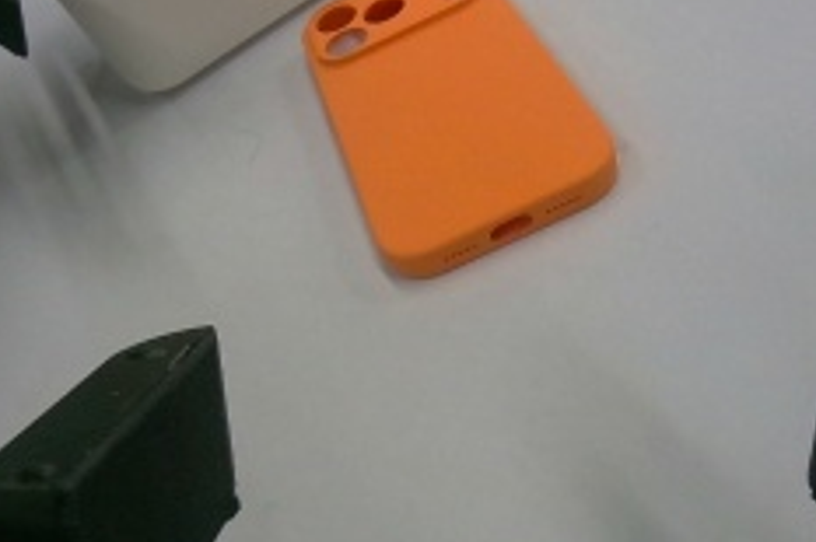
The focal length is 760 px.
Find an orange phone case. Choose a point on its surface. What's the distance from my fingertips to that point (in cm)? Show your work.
Where the fingertips would meet: at (528, 428), depth ≈ 11.2 cm
Orange phone case: at (460, 110), depth ≈ 24.3 cm
Forward = object depth - fingertip depth = 24.3 - 11.2 = 13.1 cm
Right of the fingertips ≈ -1.1 cm
Down from the fingertips ≈ -9.4 cm
Distance = √(forward² + right² + down²) = √(13.1² + (-1.1)² + (-9.4)²) = 16.2 cm
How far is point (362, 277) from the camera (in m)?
0.232
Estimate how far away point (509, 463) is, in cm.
18.3
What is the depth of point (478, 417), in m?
0.193
